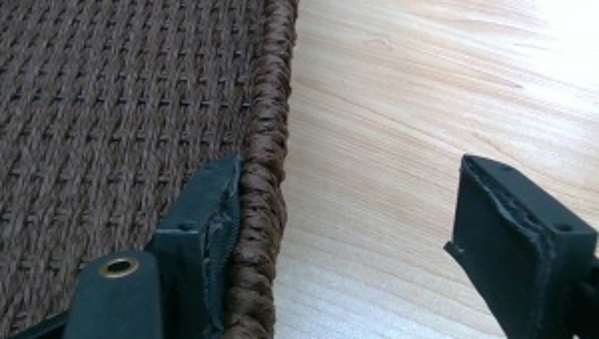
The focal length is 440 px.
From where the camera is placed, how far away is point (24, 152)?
0.705 ft

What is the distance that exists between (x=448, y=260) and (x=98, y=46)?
23.2cm

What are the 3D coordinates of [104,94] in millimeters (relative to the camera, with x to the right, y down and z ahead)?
(-106, -41, 240)

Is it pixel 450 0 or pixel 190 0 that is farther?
pixel 450 0

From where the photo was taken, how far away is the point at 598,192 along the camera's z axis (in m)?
0.239

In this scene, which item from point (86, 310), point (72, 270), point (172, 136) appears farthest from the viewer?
point (172, 136)

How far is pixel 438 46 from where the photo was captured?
1.004 feet

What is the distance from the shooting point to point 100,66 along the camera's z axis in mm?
251

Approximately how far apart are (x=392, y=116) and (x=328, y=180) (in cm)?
6.3

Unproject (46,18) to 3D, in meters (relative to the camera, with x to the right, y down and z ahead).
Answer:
(-0.159, -0.095, 0.276)

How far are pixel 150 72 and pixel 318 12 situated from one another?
0.137 m

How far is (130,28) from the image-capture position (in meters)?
0.273

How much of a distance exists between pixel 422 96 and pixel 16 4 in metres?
0.268

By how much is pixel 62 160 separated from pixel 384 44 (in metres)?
0.214

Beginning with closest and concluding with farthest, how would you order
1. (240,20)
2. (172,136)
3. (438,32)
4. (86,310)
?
(86,310), (172,136), (240,20), (438,32)

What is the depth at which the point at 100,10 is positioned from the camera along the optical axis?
0.282 meters

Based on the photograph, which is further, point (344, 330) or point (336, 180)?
point (336, 180)

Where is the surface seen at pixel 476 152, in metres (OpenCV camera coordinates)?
(0.104, -0.010, 0.252)

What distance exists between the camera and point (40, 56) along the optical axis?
25.4cm

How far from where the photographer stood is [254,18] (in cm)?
28.2

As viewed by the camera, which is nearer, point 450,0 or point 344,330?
point 344,330

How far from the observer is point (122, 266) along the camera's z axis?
6.9 cm

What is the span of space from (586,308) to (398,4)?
0.305m
